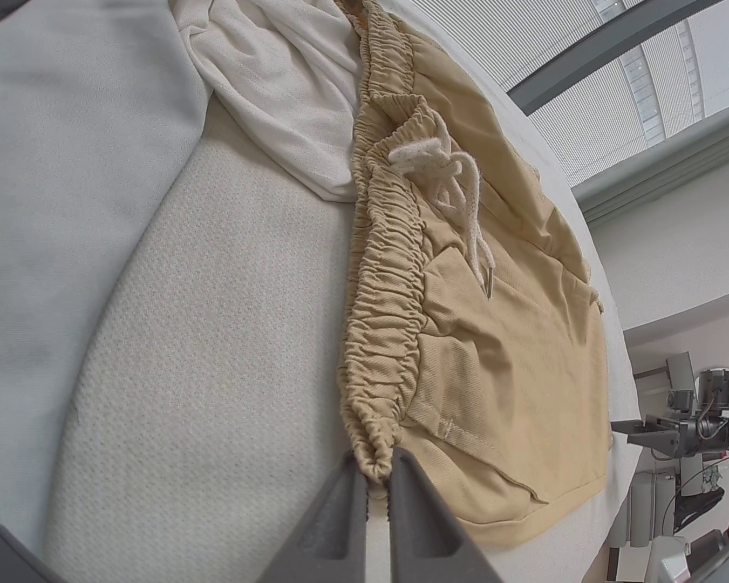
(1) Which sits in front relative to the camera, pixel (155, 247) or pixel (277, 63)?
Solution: pixel (155, 247)
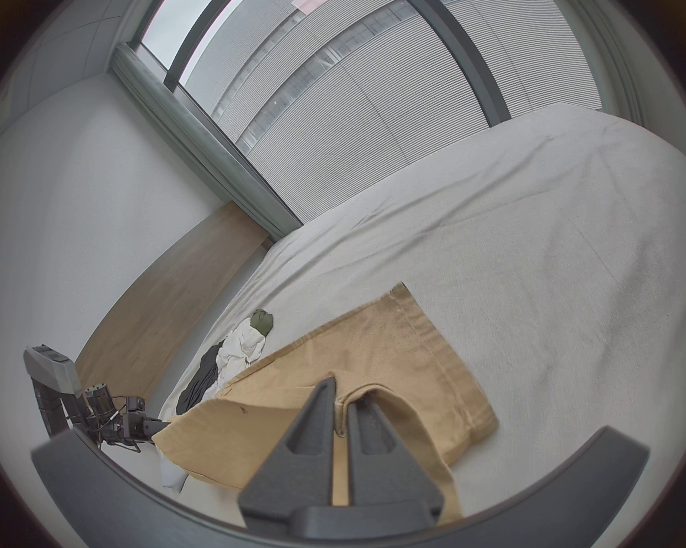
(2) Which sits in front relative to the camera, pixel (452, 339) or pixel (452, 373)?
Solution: pixel (452, 373)
